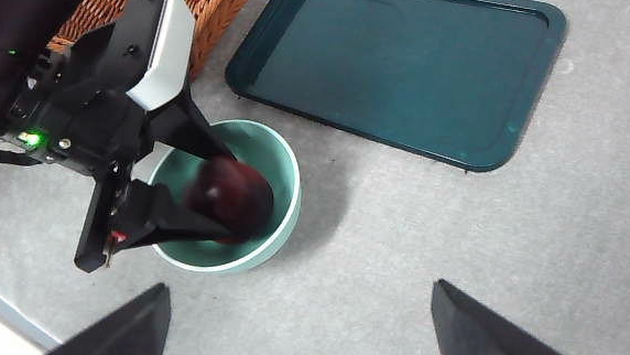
Is the gripper more to the left than the teal bowl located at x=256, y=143 is? Answer in JSON.
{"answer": false}
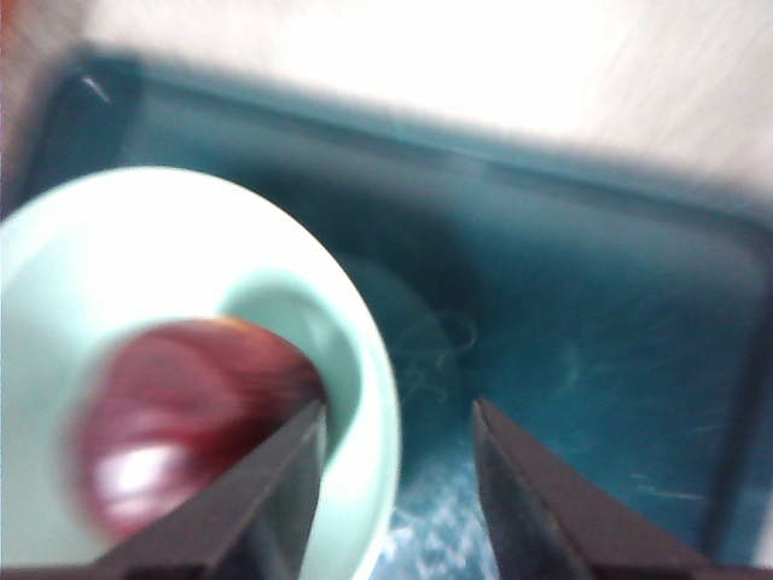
Is the gripper more to the left than the dark tray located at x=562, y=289 is? Answer in JSON.
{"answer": true}
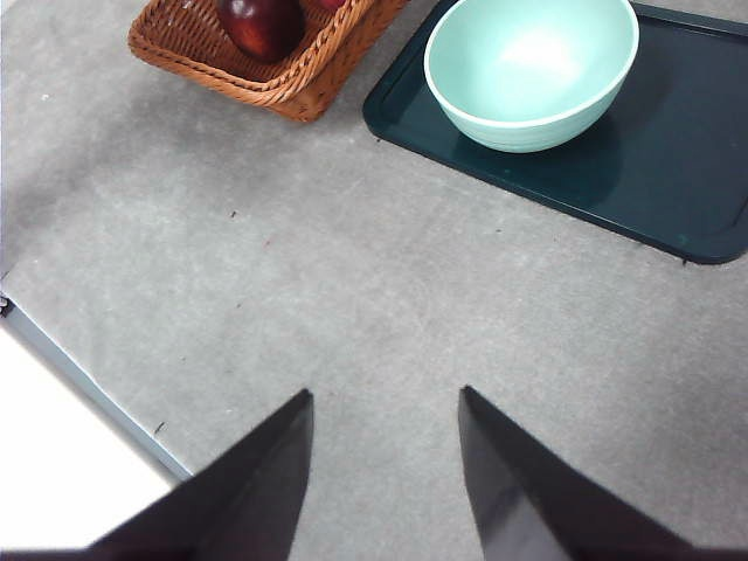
Is the gripper more to the left than the teal bowl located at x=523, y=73 is? Answer in JSON.
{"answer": true}
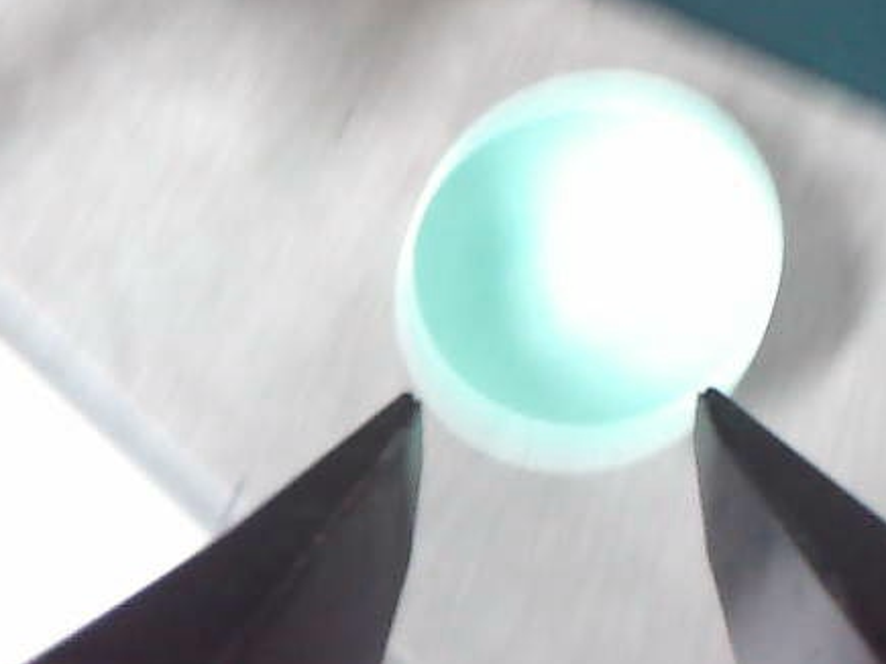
Is the gripper more to the left than the teal bowl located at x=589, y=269 is? Answer in JSON.
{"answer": true}
